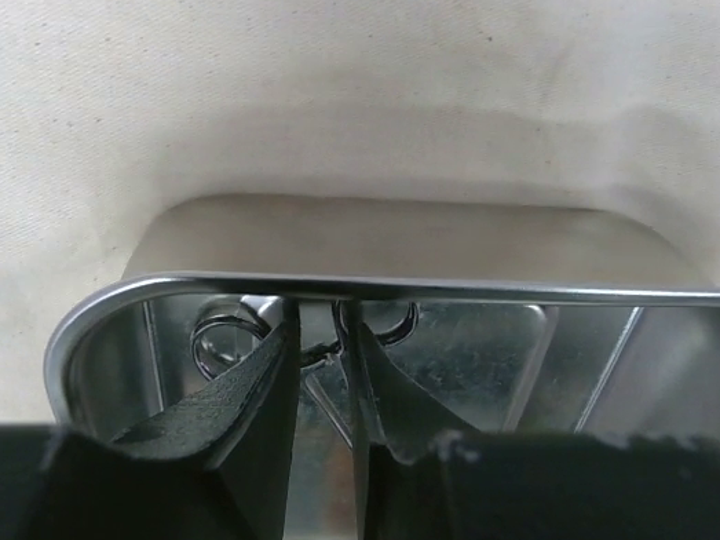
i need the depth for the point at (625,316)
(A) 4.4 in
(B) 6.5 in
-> (B)
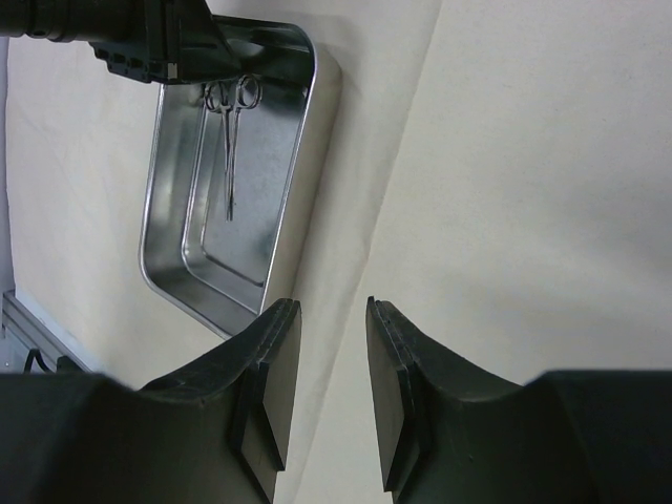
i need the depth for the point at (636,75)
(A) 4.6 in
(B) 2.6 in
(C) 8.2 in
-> (C)
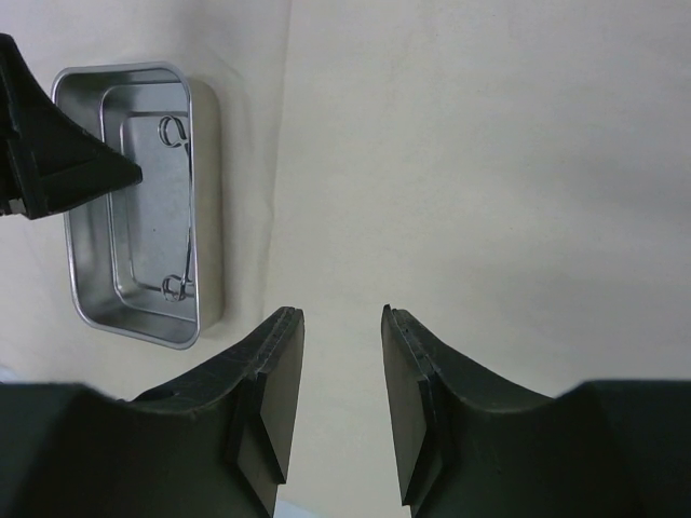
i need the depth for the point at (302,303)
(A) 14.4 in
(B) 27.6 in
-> (A)
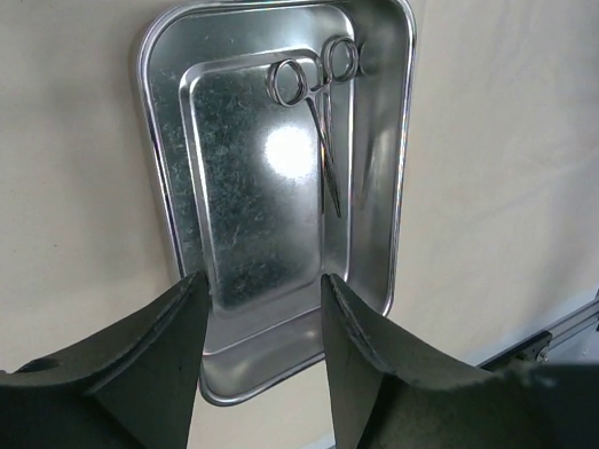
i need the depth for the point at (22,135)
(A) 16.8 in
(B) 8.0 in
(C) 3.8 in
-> (B)
